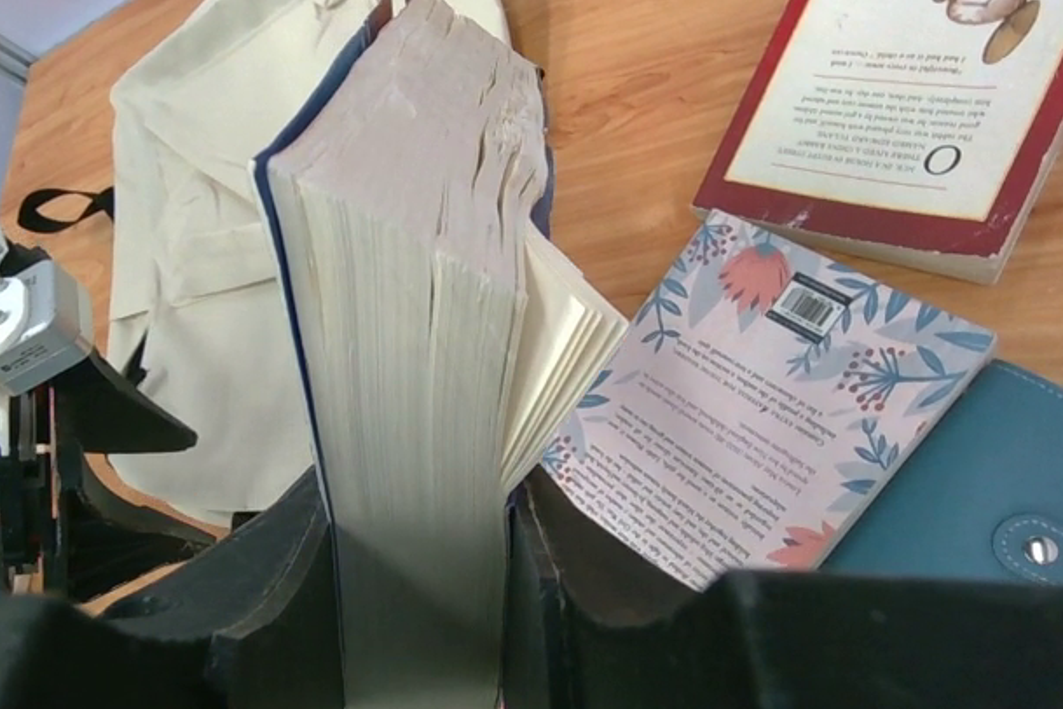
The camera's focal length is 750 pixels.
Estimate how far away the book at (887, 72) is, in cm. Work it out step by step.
Real size ≈ 13.8 cm
Endpoints: (780, 20), (1057, 154)
Size in pixels = √((1057 − 780)² + (154 − 20)²) = 308 px
Depth = focal length × real size / size in pixels = 750 × 13.8 / 308 = 33.6 cm
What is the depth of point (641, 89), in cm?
41.5
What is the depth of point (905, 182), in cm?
30.9
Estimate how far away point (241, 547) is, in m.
0.094
